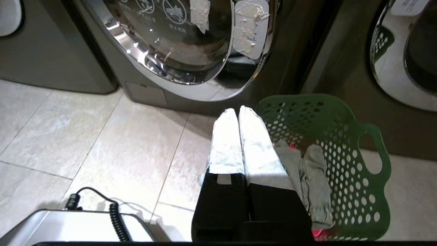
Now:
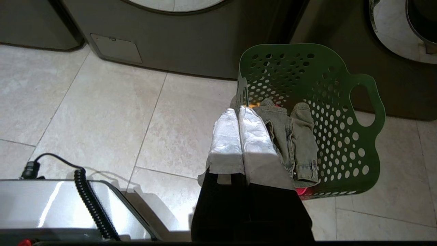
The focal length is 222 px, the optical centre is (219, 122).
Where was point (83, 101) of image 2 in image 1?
[115, 139]
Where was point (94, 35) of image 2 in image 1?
[128, 83]
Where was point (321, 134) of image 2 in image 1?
[333, 177]
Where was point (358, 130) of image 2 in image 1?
[368, 176]
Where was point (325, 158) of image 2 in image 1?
[339, 201]
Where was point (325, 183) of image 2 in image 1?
[340, 227]
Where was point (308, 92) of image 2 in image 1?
[320, 135]
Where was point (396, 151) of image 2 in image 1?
[416, 194]
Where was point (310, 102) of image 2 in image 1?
[322, 145]
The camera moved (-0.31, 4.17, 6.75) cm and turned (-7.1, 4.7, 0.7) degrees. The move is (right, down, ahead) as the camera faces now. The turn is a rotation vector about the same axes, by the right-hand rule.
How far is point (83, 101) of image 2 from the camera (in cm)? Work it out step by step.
In image 1: (115, 139)
Lens distortion: small
Without the rotation = (115, 139) rotated by (7.1, -4.7, -0.7) degrees = (92, 113)
Shift in y = 113 - 101 = 12 px
Pixels from centre = 113 - 122 = -9 px
Depth = (focal length * move down - pixels from centre * move ahead) / shift = (222 * 4.17 - (-9) * 6.75) / 12 = (925.74 - (-60.75)) / 12 = 986.49 / 12 = 82.2 cm
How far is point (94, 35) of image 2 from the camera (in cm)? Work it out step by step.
In image 1: (128, 83)
Lens distortion: small
Without the rotation = (128, 83) rotated by (7.1, -4.7, -0.7) degrees = (102, 53)
Shift in y = 53 - 35 = 18 px
Pixels from centre = 53 - 122 = -69 px
Depth = (focal length * move down - pixels from centre * move ahead) / shift = (222 * 4.17 - (-69) * 6.75) / 18 = (925.74 - (-465.75)) / 18 = 1391.49 / 18 = 77.3 cm
